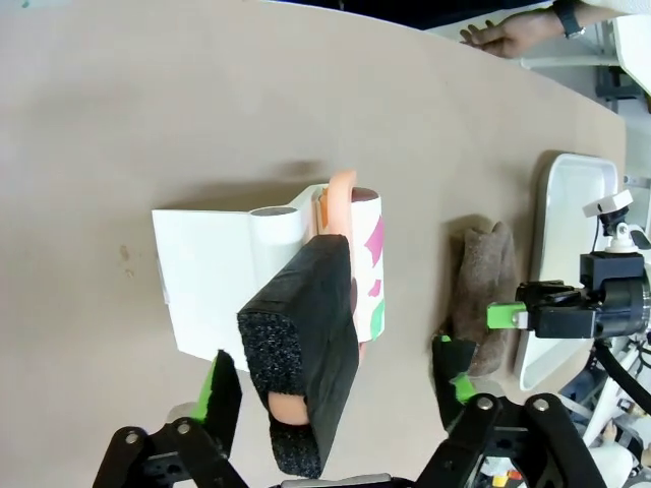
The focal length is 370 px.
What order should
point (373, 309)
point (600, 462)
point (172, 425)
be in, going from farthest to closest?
point (600, 462) > point (373, 309) > point (172, 425)

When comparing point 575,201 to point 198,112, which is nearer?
point 198,112

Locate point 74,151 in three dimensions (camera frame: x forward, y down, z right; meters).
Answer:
(0.182, -0.069, -0.160)

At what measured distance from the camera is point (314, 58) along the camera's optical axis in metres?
0.24

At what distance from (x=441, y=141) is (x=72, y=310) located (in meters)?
0.34

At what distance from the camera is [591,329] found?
0.28 metres

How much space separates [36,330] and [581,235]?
73.1 cm

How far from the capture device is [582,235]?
1.773 feet

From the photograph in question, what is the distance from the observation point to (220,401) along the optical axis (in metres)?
0.11

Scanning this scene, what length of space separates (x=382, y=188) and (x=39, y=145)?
262 millimetres

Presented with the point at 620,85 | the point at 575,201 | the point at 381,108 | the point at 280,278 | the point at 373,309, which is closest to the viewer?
the point at 280,278

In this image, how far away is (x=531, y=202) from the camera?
0.42 metres

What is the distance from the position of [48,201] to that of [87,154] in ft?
0.13

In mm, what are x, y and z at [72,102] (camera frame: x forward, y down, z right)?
(172, -99, -160)

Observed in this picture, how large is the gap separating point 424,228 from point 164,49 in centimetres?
26.6

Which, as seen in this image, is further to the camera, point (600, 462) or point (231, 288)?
point (600, 462)

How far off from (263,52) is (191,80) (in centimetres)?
5.5

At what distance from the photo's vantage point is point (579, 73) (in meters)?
2.18

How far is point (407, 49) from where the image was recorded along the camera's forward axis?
0.917ft

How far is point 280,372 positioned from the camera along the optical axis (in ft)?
0.35

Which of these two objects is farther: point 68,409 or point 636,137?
point 636,137

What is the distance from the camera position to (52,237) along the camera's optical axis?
0.19m

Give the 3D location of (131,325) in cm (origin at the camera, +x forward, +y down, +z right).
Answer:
(22.9, 4.4, -14.0)
